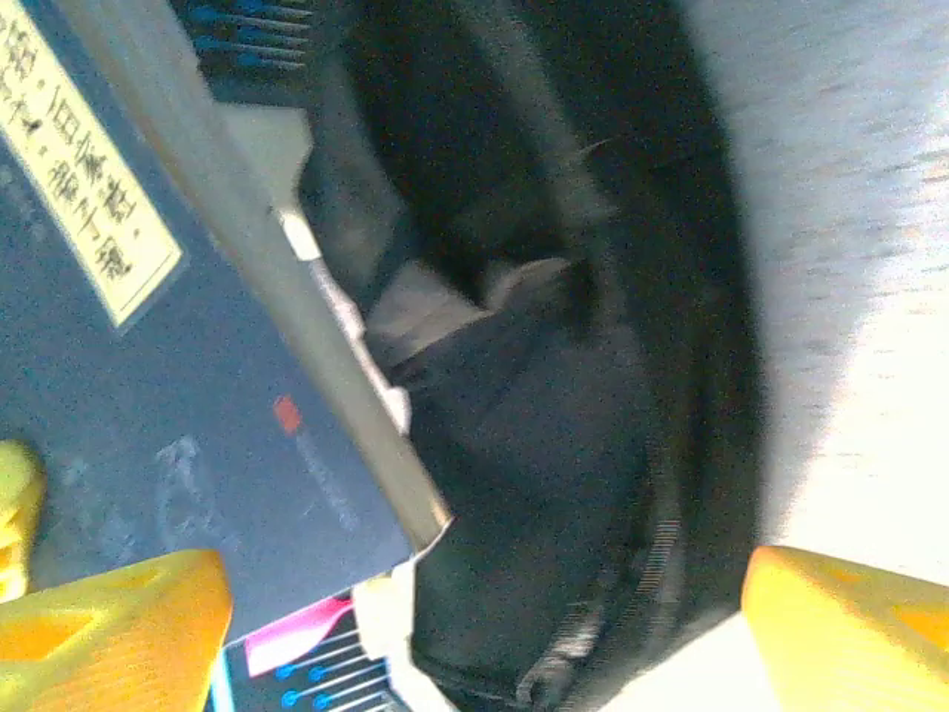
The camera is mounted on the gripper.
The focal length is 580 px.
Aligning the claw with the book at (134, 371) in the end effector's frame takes 8.3 centimetres to the left and 0.9 centimetres up.
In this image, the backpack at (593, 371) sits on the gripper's right.
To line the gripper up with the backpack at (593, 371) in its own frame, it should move 4.1 centimetres to the right and 2.6 centimetres down.
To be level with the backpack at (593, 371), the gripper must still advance 12.2 centimetres.
